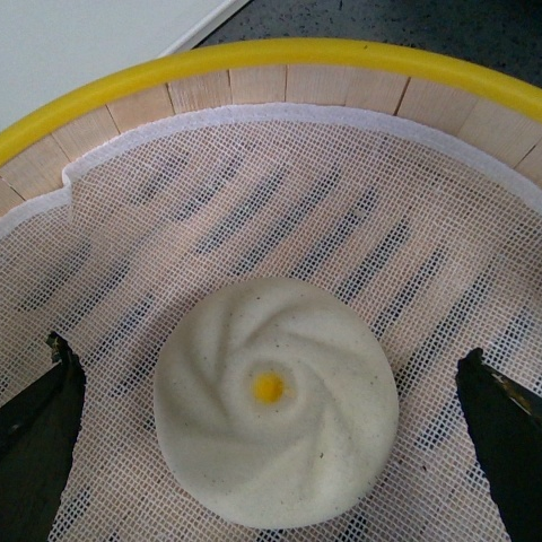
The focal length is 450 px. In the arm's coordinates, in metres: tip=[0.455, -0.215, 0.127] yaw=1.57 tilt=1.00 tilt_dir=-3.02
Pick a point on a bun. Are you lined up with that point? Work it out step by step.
Bun: at (274, 400)
Spot straight below the gripper: (264, 372)
Offset right in the picture ≈ 0.003 m
Offset up in the picture ≈ -0.009 m
Picture right, in the arm's axes = (cos(yaw), sin(yaw)) = (cos(1.57), sin(1.57)) = (0.001, 1.000)
Picture up, in the arm's axes = (-sin(yaw), cos(yaw)) = (-1.000, 0.001)
Move = offset right × picture right + offset up × picture up = 0.003 × (0.001, 1.000) + (-0.009) × (-1.000, 0.001) = (0.009, 0.003) m
Target = tip + move = (0.455, -0.215) + (0.009, 0.003) = (0.464, -0.212) m
Length of the move = √(0.009² + 0.003²) = 0.009 m
Lined up (within 0.02 m)? 0.009 < 0.02, so yes
